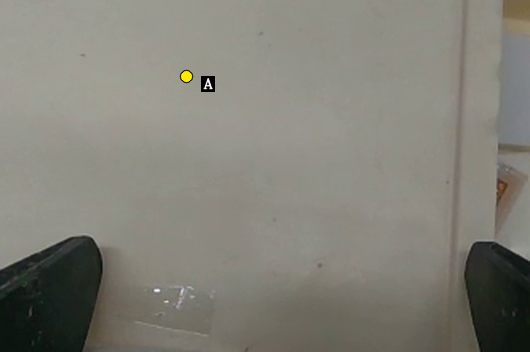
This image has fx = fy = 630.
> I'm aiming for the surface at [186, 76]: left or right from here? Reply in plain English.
Aligning the TCP with the surface at [186, 76] requires a shift to the left.
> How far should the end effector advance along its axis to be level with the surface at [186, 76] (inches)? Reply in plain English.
The axial distance from the jaws to the surface at [186, 76] is 1.7 inches.
